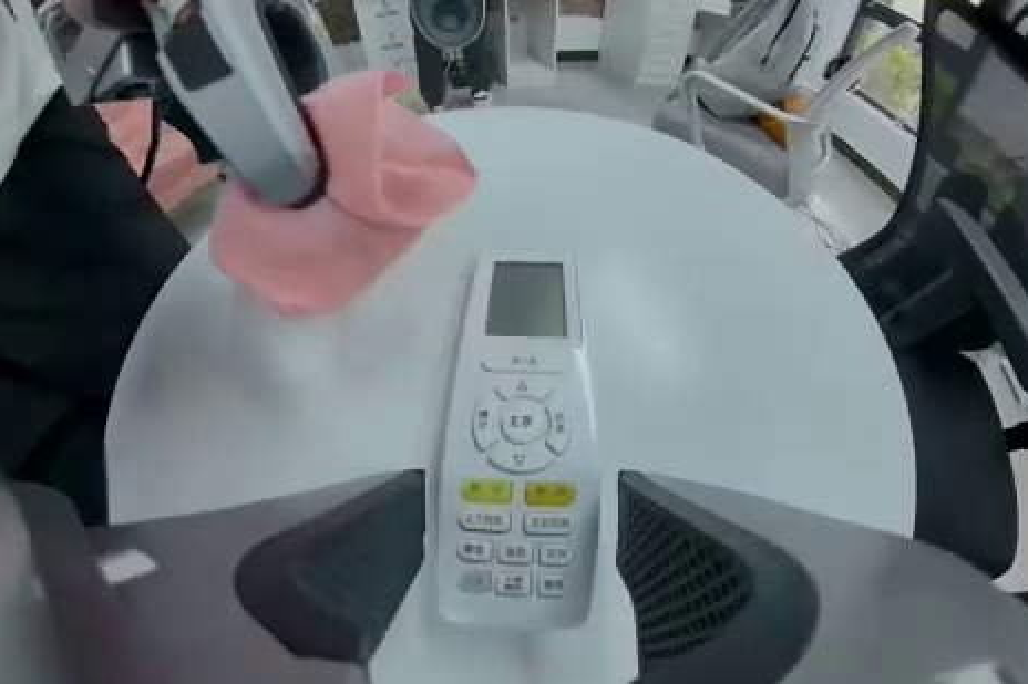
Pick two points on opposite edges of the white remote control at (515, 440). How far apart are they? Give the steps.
Real size ~ 5.1 cm
Opposite edges: (446, 438), (595, 443)
Size in pixels = sqrt((595 - 446)**2 + (443 - 438)**2) = 149 px
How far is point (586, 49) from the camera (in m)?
2.339
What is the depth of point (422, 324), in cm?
15.5
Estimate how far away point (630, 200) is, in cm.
20.8
